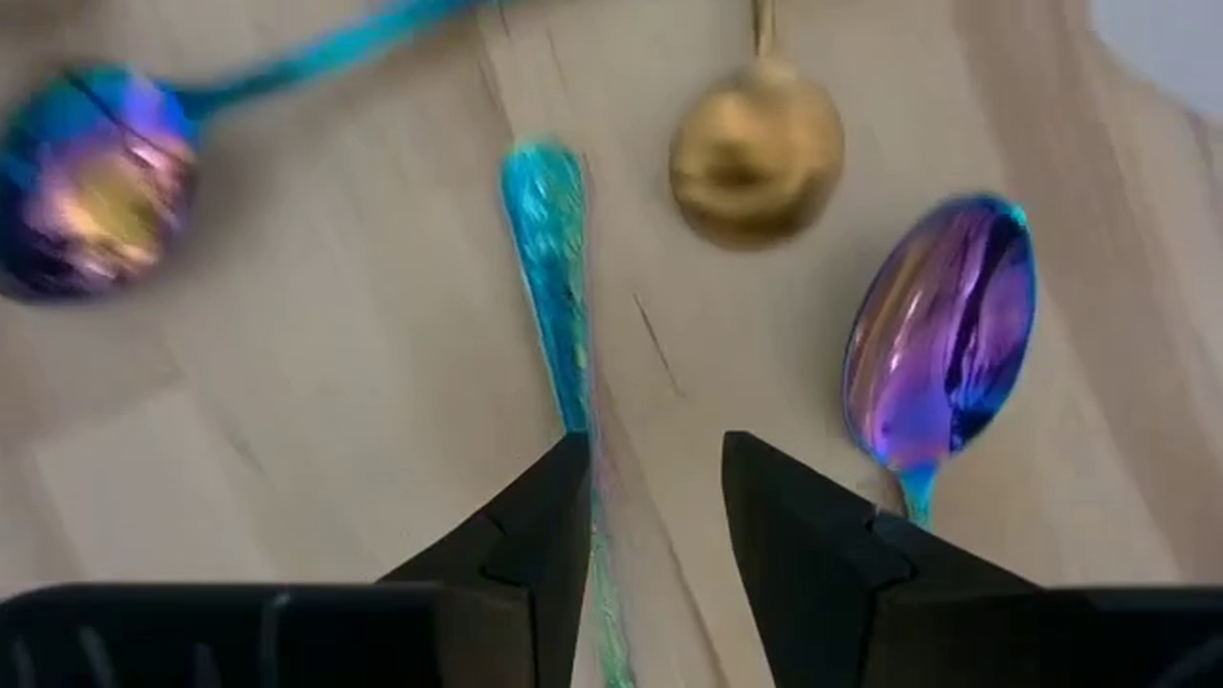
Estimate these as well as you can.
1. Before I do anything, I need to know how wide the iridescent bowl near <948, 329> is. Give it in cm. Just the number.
3.8
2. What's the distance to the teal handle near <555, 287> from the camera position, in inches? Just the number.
5.6
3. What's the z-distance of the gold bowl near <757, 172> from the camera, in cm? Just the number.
13.9
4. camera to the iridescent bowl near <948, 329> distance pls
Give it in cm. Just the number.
12.8
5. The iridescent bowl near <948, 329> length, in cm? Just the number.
6.0
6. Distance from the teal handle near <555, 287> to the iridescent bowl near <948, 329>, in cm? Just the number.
8.4
